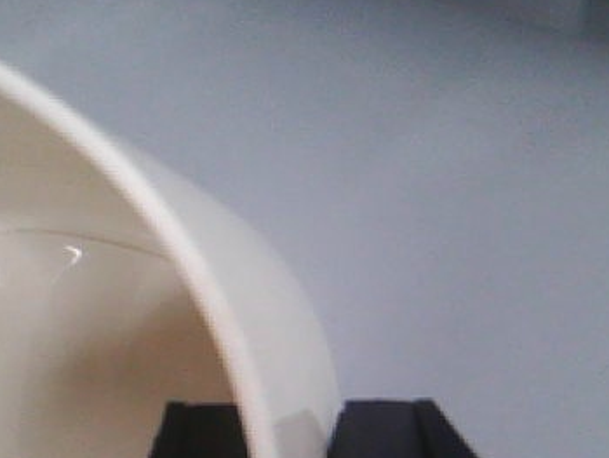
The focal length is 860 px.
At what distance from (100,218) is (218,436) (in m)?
0.082

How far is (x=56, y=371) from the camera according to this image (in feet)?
0.622

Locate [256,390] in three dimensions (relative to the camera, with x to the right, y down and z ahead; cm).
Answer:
(-0.6, 1.9, 9.8)

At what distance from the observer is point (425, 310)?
137.6 centimetres

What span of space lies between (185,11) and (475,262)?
102.0 cm

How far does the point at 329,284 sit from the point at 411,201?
0.254m

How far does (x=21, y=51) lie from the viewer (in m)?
1.947

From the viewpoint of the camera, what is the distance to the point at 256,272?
0.145 metres

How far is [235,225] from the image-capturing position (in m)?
0.158

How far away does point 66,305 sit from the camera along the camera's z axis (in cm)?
18.6

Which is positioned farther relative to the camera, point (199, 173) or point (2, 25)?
point (2, 25)

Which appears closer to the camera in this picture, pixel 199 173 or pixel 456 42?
pixel 199 173

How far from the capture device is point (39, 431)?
0.189 metres

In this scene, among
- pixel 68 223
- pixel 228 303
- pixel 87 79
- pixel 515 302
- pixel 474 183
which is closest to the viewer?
pixel 228 303

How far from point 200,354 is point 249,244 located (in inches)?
1.78

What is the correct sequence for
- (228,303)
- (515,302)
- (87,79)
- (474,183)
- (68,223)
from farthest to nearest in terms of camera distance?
(87,79)
(474,183)
(515,302)
(68,223)
(228,303)

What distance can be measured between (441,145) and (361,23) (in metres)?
0.478

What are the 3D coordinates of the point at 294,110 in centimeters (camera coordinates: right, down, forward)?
(-2.2, -24.5, 176.4)

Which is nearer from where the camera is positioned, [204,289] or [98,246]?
[204,289]

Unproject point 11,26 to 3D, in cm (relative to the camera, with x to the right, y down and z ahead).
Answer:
(-69.3, -47.7, 202.1)

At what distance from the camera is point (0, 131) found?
5.52 inches

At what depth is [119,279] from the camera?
18.5 centimetres

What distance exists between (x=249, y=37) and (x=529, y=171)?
0.733m
